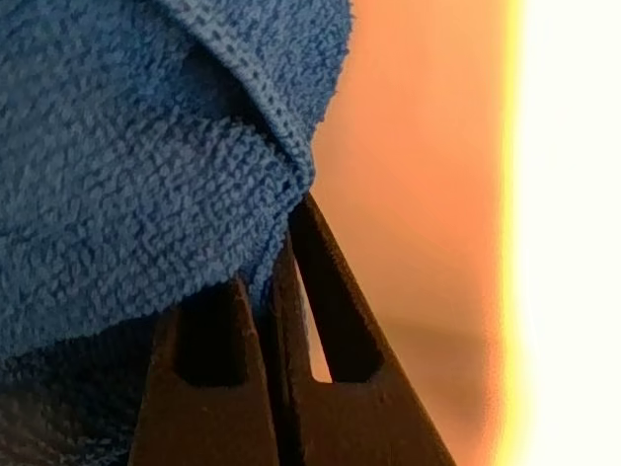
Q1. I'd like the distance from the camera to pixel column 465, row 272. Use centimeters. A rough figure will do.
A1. 18 cm.

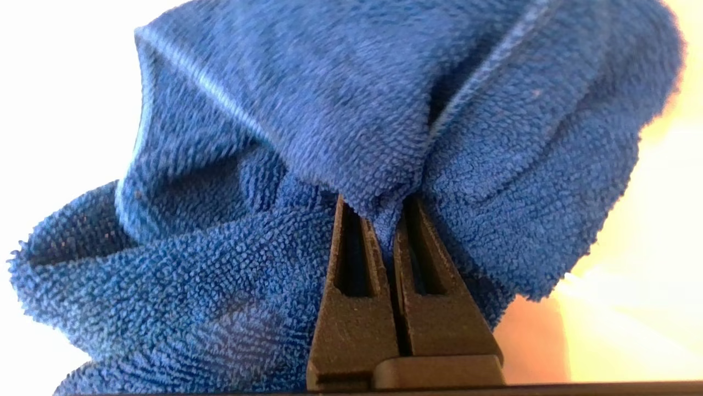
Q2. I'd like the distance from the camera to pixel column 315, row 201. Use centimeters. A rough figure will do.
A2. 12 cm.

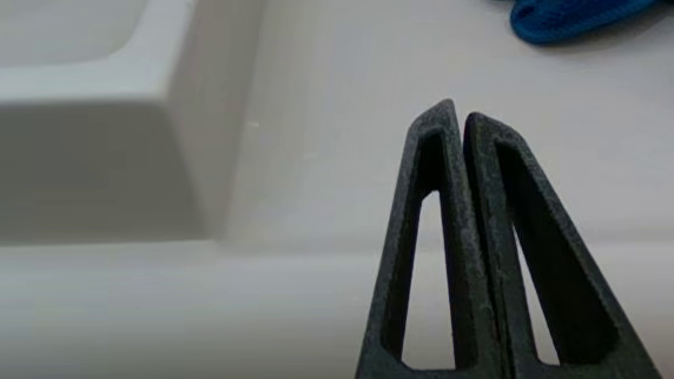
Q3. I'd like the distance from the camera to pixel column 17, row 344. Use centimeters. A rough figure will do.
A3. 21 cm.

